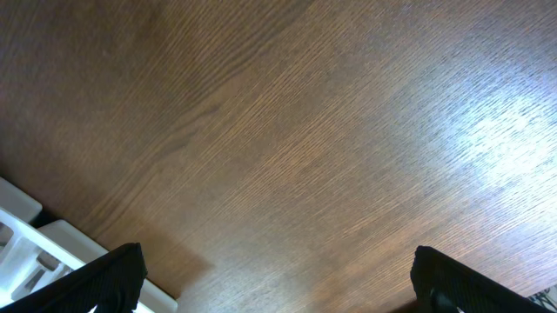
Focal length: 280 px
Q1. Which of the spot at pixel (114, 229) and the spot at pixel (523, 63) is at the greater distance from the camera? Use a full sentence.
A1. Comparing the spot at pixel (523, 63) and the spot at pixel (114, 229), the more distant object is the spot at pixel (114, 229).

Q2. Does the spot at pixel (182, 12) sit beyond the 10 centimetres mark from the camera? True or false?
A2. True.

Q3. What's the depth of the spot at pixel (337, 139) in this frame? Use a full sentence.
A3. Looking through the camera, the spot at pixel (337, 139) is about 26.2 centimetres away.

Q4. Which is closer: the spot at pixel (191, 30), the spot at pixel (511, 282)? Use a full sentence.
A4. Comparing the spot at pixel (191, 30) and the spot at pixel (511, 282), the smaller distance from the camera belongs to the spot at pixel (191, 30).

